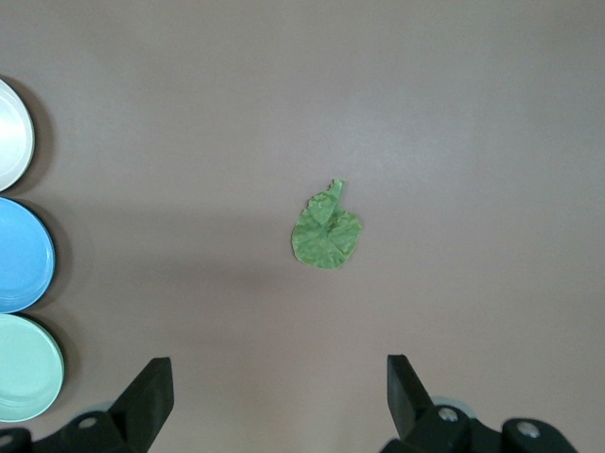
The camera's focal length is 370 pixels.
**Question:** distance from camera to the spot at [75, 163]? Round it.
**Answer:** That's 60 cm.

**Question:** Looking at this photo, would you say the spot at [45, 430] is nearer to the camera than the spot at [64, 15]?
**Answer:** No.

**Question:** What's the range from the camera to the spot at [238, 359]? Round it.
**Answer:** I'd estimate 64 cm.

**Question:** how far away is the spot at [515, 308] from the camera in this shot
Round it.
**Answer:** The camera is 60 cm from the spot at [515, 308].

